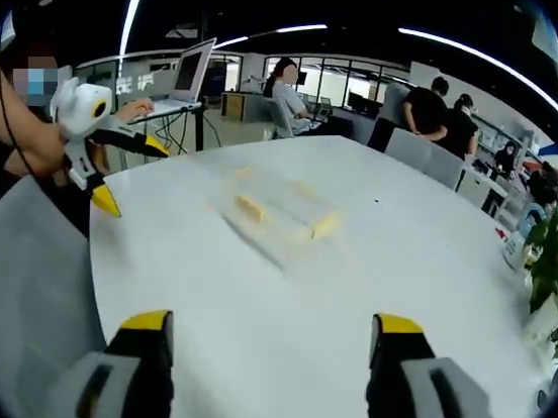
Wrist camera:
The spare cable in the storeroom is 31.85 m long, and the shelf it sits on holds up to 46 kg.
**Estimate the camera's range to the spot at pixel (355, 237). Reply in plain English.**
From the lens, the spot at pixel (355, 237) is about 35.5 cm away.

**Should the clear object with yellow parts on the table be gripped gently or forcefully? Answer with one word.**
Gently

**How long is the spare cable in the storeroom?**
The spare cable is 31.85 m long.

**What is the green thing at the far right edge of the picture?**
It is a leafy green plant.

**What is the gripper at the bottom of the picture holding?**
It isn't holding anything, as its jaws are open and empty.

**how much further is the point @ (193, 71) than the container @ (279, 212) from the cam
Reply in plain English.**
Taking the container @ (279, 212) as the reference, the point @ (193, 71) is farther away by 22.4 cm.

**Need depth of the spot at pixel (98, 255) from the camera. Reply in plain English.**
Measured from the camera, the spot at pixel (98, 255) is 23.3 cm away.

